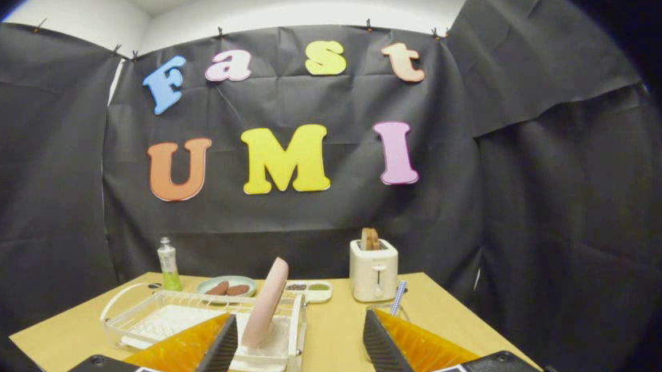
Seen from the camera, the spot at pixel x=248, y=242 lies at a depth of ninety-seven centimetres.
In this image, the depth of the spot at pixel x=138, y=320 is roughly forty centimetres.
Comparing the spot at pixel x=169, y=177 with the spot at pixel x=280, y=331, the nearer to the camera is the spot at pixel x=280, y=331.
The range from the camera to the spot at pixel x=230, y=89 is one hundred four centimetres.
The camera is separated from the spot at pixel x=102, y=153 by eighty-eight centimetres.
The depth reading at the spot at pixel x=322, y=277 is ninety-eight centimetres.
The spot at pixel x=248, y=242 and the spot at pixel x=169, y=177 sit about forty-nine centimetres from each other.
